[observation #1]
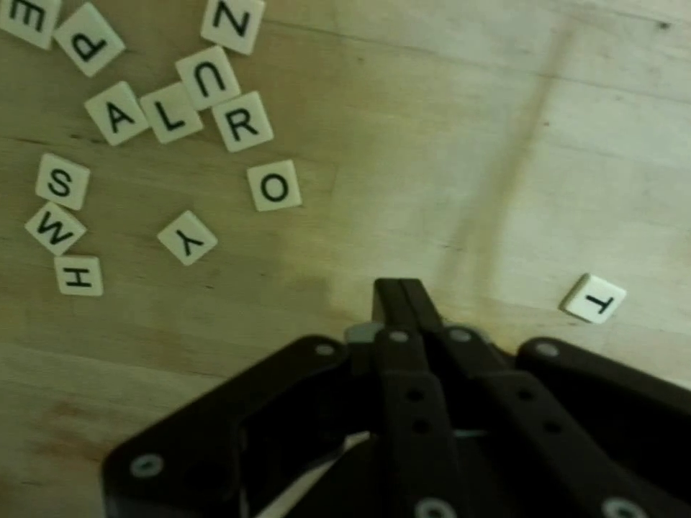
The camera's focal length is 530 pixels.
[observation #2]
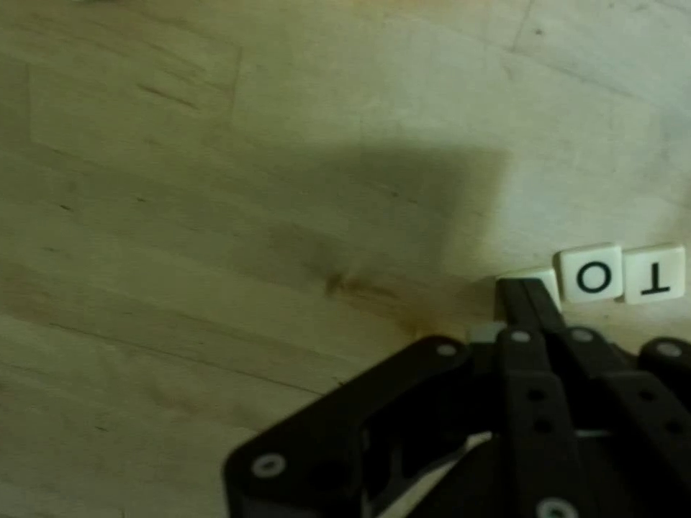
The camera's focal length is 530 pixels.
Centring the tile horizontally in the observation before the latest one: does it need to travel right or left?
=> right
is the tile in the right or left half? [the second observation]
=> right
